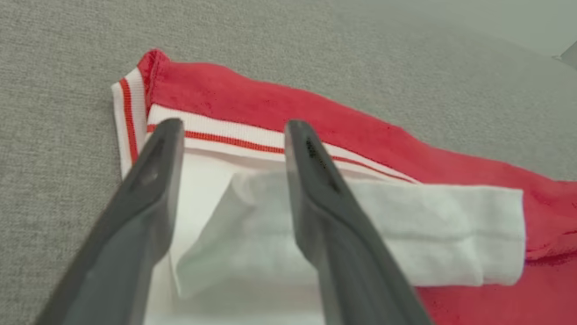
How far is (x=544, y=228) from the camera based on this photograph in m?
0.271

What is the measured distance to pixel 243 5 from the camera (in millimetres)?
298

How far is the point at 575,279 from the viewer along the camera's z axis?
0.916ft

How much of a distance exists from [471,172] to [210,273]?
0.189 meters

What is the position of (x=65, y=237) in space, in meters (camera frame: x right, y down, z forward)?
(-0.080, 0.028, 0.148)

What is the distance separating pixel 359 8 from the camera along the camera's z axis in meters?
0.402

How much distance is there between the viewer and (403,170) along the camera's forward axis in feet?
0.819

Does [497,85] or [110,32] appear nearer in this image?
[110,32]

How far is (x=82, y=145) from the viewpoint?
0.170m

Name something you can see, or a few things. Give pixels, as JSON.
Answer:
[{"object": "white sleeve", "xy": [430, 234]}]

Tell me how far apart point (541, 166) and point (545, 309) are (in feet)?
0.446

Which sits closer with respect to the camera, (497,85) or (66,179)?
(66,179)

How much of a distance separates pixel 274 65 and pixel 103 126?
0.122 m

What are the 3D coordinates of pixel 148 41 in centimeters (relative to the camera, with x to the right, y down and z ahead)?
(-7.7, -6.7, 22.5)

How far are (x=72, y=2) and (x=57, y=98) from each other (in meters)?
0.075

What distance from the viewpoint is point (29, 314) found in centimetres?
13.1

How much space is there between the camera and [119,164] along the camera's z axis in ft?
0.570

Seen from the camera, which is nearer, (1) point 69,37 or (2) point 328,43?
(1) point 69,37
